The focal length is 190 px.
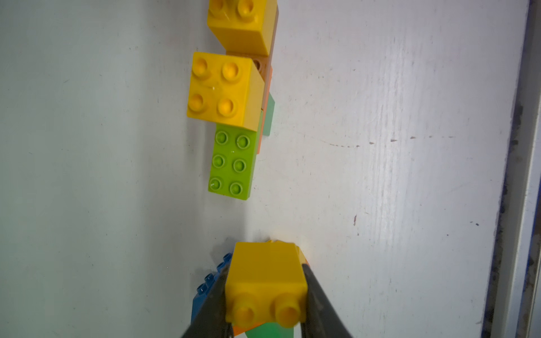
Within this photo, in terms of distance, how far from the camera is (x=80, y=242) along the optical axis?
244 millimetres

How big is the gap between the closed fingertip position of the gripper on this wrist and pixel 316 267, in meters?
0.122

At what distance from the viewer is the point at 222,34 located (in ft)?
0.336

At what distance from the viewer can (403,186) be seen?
17.5 centimetres

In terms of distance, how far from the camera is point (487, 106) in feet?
0.521

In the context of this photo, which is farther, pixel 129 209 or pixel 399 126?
pixel 129 209

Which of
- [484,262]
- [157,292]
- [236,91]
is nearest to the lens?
[236,91]

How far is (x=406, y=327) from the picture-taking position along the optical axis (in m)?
0.187

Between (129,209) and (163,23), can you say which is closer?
(163,23)

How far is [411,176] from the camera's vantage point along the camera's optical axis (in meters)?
0.173

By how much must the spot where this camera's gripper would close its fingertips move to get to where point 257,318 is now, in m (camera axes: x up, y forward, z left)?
(-0.004, -0.023, 0.004)

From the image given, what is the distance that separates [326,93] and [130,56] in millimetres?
213

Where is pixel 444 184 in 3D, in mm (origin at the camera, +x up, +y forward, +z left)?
(-14, 169, -159)

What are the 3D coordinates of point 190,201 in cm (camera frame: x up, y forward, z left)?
(-3.6, 21.2, 8.6)

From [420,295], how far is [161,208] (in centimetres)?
28.2

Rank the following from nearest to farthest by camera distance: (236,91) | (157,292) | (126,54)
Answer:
(236,91) → (126,54) → (157,292)

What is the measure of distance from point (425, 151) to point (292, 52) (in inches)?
5.82

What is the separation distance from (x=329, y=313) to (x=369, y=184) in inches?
5.58

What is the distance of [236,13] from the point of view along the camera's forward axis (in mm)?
93

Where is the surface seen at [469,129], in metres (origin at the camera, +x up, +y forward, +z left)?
(0.030, 0.162, -0.174)

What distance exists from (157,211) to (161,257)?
5.4 cm

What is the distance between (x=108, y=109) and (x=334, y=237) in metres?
0.283

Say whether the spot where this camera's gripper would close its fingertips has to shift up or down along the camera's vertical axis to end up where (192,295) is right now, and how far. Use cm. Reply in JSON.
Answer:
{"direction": "down", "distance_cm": 9.1}

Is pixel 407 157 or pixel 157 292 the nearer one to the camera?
pixel 407 157

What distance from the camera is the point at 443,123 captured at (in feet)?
0.541

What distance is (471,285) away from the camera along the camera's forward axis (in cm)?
17.4

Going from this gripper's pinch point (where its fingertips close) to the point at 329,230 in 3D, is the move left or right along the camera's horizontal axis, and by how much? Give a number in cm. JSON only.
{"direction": "right", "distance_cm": 6.3}
